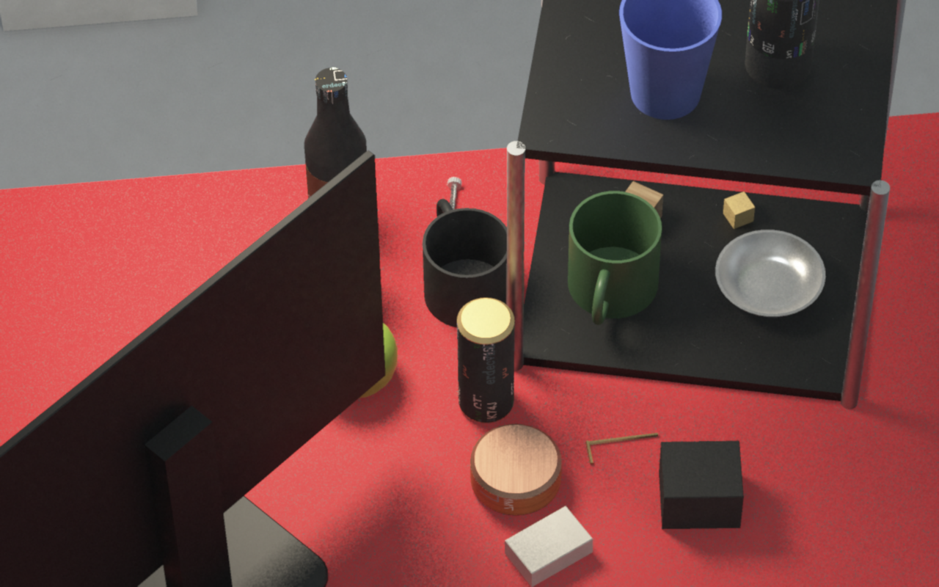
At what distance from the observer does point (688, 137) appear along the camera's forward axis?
112.48 inches

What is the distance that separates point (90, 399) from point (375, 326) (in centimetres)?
38.6

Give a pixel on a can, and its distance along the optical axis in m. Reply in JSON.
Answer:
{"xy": [486, 359], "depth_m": 2.980}

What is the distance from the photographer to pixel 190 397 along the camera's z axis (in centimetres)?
272.9

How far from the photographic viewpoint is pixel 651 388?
3.09 meters

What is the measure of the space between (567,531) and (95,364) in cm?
49.7

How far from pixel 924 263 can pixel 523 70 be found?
1468 millimetres

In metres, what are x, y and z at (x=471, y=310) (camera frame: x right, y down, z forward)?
(0.002, 0.016, 2.978)

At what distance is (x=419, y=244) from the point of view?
10.490ft

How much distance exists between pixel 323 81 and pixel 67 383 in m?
0.39

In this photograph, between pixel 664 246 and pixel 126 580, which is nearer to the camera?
pixel 126 580

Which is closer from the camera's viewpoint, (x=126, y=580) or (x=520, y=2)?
(x=126, y=580)

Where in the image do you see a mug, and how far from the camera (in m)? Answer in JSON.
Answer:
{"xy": [614, 254], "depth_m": 3.166}

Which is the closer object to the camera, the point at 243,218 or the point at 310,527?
the point at 310,527

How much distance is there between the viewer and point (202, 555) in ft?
9.35

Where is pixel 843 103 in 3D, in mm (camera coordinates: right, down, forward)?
(334, -170, 2880)

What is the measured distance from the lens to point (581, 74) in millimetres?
2903

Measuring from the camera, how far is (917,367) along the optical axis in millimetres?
3101

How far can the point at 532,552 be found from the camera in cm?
294.8
